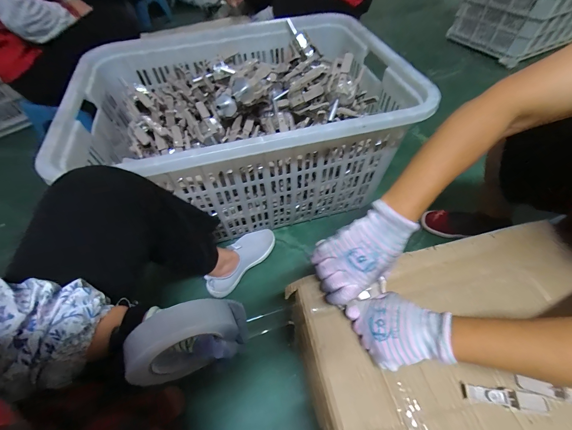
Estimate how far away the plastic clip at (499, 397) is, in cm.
32.6
